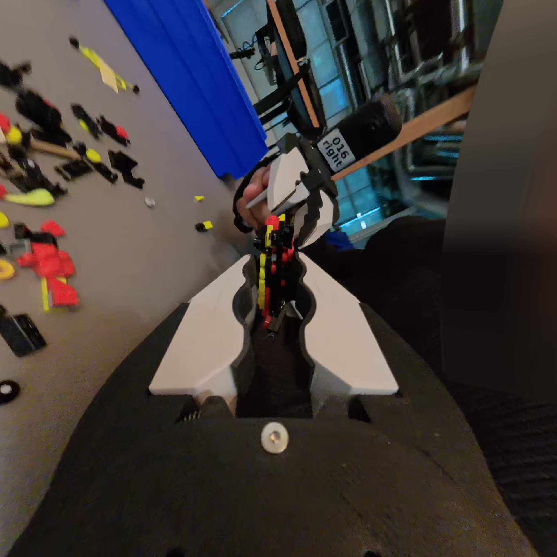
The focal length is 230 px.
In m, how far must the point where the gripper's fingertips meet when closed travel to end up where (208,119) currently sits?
0.33

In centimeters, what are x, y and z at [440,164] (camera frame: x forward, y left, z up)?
(321.6, -223.4, 156.3)

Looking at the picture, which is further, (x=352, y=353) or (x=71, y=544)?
(x=352, y=353)

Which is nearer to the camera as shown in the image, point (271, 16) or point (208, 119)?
point (208, 119)

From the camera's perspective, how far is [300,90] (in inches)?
53.68

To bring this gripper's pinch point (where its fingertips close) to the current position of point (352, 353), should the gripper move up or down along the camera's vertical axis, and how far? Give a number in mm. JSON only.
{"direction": "down", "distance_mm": 38}

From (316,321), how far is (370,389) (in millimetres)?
29

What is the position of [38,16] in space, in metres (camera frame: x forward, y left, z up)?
(0.176, 0.181, 0.197)

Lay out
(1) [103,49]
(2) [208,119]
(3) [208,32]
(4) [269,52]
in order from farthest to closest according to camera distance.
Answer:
(4) [269,52] → (2) [208,119] → (3) [208,32] → (1) [103,49]

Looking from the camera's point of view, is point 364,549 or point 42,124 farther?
point 42,124

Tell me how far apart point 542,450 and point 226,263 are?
0.983ft

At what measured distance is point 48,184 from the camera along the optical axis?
12.5 cm

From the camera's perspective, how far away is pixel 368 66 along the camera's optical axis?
13.378 feet

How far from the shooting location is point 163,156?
265 mm

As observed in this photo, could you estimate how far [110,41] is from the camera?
261 millimetres

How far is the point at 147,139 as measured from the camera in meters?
0.25

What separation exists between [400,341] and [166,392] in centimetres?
7.3

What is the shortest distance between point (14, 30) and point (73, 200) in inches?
4.93

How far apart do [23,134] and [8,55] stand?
7.0 centimetres

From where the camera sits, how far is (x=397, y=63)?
133.47 inches

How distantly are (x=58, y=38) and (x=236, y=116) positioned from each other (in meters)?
0.21

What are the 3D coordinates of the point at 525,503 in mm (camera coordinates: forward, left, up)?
(125, -133, -121)

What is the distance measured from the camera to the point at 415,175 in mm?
3508

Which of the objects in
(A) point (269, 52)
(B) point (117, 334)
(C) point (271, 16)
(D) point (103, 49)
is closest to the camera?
(B) point (117, 334)

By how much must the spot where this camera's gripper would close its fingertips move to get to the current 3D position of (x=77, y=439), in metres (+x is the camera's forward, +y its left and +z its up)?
(-0.099, 0.046, -0.051)

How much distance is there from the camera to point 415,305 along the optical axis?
0.24m

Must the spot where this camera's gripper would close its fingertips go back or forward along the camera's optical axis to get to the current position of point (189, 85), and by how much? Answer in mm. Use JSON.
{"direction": "forward", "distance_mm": 182}
